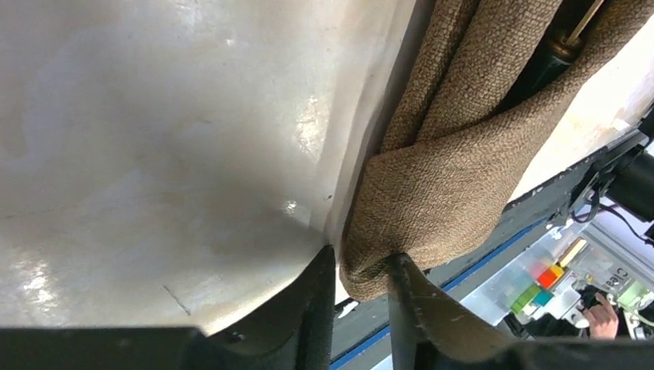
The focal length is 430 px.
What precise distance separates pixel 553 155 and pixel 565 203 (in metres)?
0.17

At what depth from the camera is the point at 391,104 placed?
11.5 cm

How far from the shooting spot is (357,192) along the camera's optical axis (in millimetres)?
135

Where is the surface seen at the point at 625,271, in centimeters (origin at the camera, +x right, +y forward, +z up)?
(56.8, 76.5, -16.3)

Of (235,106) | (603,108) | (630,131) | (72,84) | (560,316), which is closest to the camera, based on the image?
(72,84)

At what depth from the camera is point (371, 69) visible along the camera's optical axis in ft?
0.33

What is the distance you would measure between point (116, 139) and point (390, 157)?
6.6 centimetres

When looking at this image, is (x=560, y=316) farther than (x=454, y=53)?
Yes

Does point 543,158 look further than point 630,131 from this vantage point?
No

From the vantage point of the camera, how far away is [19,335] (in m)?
0.04

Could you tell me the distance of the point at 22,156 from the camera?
0.06 meters

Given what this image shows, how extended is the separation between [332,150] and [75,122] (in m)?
0.06

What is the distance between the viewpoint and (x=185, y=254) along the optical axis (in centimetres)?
10.2

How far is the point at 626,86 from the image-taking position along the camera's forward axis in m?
0.28

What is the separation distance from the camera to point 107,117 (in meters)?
0.07

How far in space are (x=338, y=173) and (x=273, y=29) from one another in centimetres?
5.2

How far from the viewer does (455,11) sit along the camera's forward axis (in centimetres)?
9.1

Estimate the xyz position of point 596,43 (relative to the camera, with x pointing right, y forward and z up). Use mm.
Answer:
(64, 97, 33)

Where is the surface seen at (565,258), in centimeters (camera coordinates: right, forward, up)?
(49.1, 84.0, -15.0)

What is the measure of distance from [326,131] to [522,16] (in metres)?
0.05

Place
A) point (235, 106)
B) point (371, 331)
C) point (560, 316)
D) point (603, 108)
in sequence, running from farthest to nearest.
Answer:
1. point (560, 316)
2. point (603, 108)
3. point (371, 331)
4. point (235, 106)

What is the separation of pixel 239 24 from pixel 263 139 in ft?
0.09

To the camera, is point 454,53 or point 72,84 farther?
point 454,53
